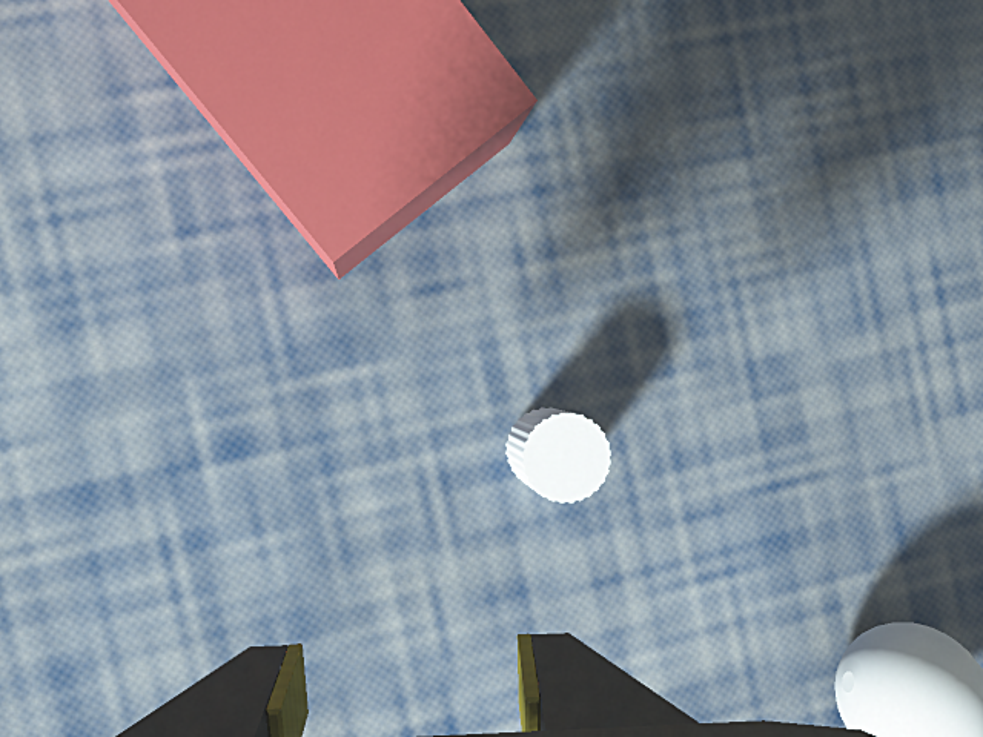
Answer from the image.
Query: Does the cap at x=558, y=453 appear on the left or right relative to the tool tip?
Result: right
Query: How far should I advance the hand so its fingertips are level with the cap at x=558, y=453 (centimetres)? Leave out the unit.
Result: 4.5
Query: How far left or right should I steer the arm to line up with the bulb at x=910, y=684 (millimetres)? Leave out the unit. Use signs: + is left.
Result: -100
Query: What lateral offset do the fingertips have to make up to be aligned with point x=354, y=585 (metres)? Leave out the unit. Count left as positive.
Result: 0.016
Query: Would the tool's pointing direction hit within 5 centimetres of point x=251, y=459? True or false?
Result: true
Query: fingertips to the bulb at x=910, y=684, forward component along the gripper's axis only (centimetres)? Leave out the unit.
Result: 3.6
